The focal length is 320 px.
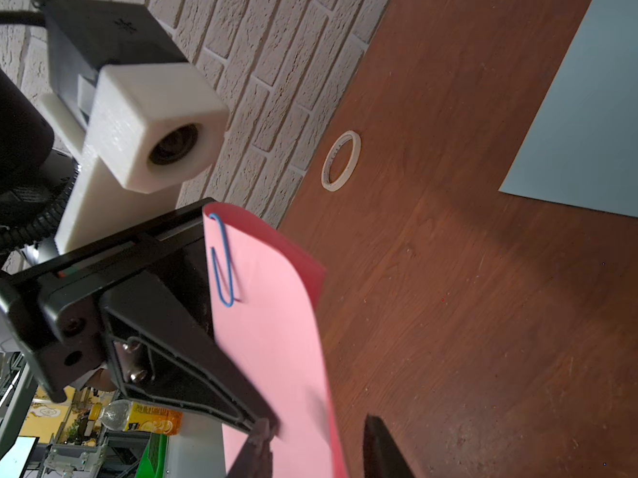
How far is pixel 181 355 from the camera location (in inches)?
5.39

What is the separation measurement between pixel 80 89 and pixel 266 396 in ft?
0.414

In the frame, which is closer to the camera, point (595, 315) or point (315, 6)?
point (595, 315)

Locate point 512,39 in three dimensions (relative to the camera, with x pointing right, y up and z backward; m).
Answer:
(0.171, 0.164, -0.292)

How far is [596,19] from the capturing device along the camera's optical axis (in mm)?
233

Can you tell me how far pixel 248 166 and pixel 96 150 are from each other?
58.2 cm

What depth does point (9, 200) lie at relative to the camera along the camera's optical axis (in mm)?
173

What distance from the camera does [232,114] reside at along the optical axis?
2.089 ft

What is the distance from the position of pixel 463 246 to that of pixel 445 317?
0.057m

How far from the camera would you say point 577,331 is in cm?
18.2

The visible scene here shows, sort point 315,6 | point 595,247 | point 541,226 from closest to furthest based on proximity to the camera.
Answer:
point 595,247 → point 541,226 → point 315,6

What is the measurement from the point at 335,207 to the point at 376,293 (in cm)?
17.5

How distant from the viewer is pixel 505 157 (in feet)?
0.852

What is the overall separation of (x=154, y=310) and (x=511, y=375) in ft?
0.694

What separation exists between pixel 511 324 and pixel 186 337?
0.200 metres

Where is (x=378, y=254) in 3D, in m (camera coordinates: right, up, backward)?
(0.066, -0.016, -0.358)

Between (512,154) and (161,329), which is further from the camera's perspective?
(512,154)

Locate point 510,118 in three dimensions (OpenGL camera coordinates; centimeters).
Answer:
(15.6, 9.2, -26.9)

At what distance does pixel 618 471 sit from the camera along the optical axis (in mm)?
150

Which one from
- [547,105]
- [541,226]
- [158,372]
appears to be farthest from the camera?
[547,105]

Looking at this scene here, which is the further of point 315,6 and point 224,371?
point 315,6

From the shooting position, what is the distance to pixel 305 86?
2.130 ft

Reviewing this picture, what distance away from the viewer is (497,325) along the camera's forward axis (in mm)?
221
